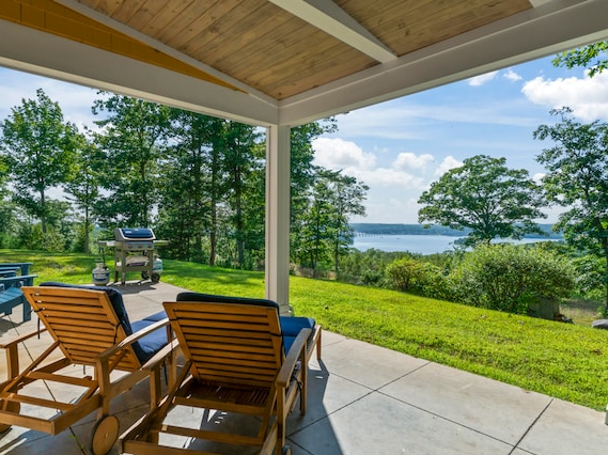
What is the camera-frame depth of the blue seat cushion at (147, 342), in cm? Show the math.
Edges: (142, 320), (142, 363)
Actual size across the line of sight ≈ 32.6 cm
Apparent size = 363 - 320 = 43 px
Focal length ≈ 350 px
Depth = focal length · actual size / apparent size = 350 · 32.6 / 43 = 265.3 cm
